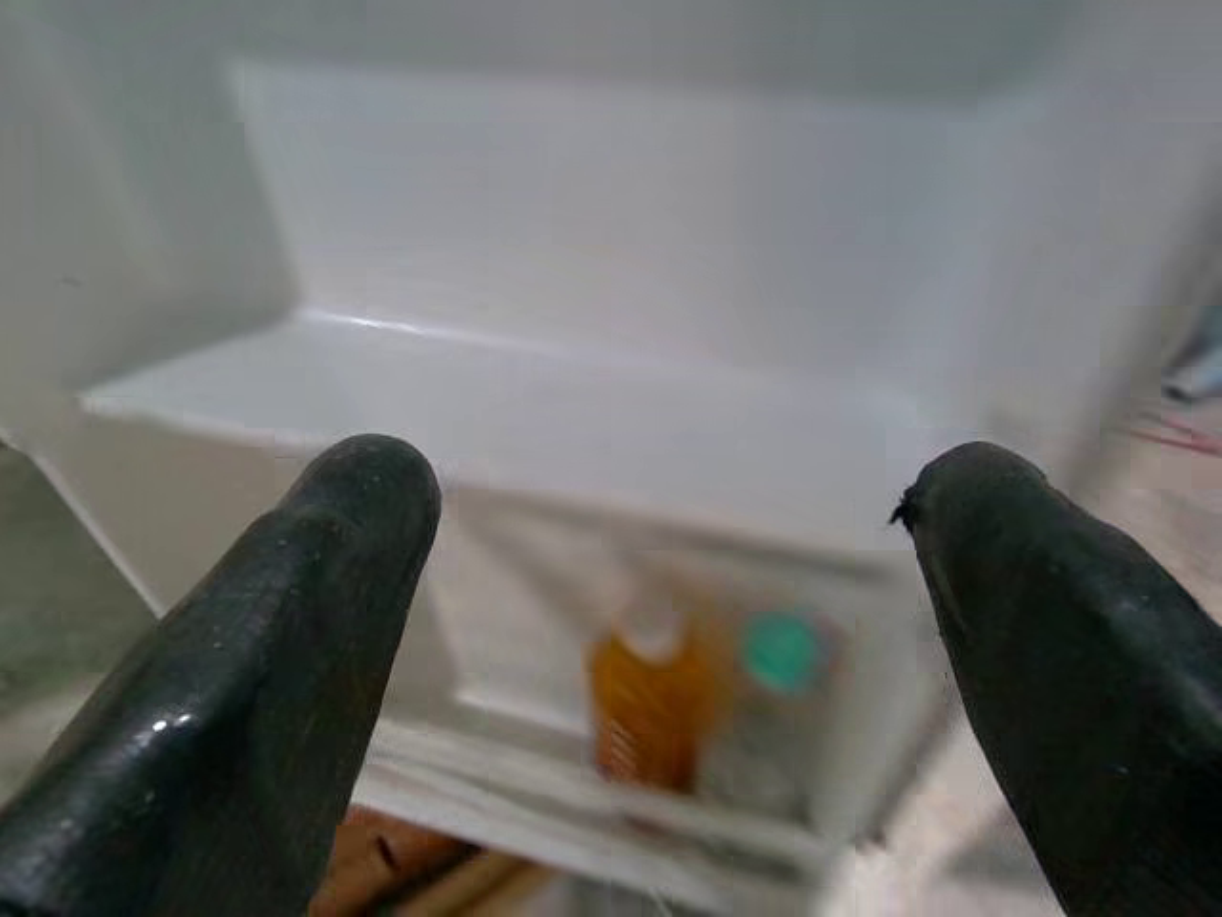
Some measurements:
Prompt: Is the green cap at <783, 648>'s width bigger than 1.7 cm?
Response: Yes

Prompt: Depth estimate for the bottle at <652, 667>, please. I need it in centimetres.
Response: 34.1 cm

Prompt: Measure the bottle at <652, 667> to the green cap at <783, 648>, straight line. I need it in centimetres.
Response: 6.1 cm

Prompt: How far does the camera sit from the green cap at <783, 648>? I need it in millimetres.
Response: 315 mm

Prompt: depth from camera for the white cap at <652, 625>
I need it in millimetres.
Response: 340 mm

